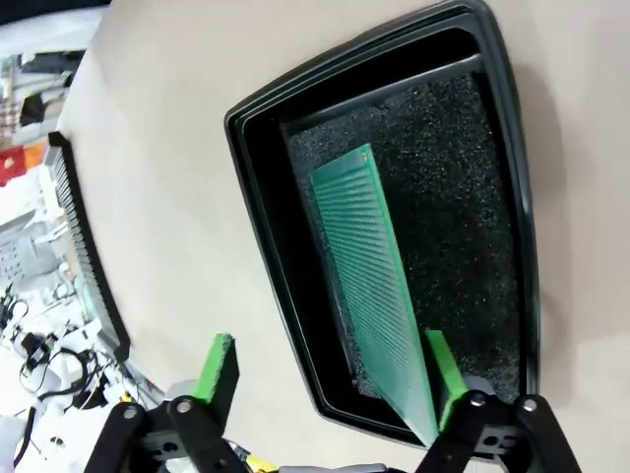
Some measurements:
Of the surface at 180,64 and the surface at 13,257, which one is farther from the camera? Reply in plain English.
Looks like the surface at 13,257.
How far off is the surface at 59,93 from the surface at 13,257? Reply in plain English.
Around 208.9 centimetres.
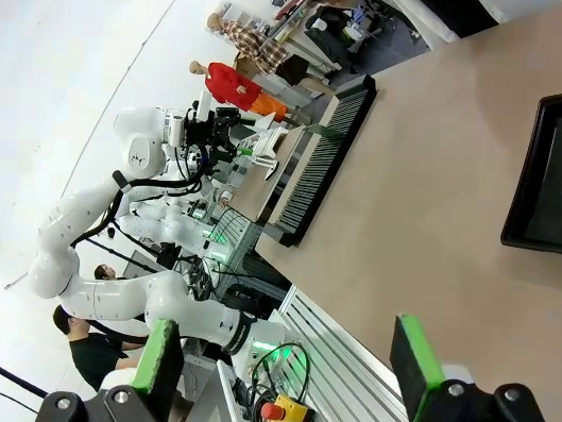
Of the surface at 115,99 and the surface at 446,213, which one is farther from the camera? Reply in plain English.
Looks like the surface at 115,99.
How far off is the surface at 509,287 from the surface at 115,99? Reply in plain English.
Around 520.5 centimetres.
